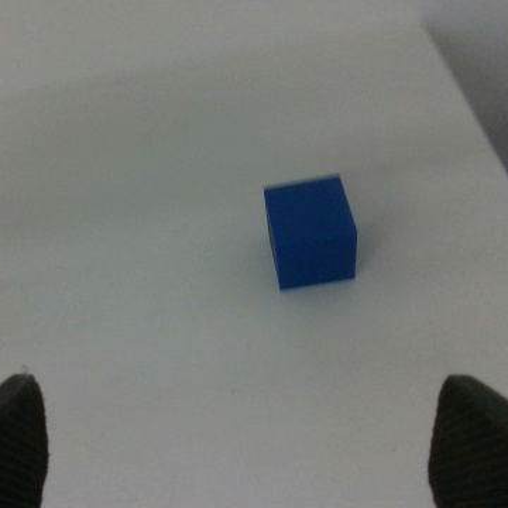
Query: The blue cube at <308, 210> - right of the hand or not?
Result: Yes
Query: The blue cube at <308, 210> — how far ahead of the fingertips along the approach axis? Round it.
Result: About 11 inches
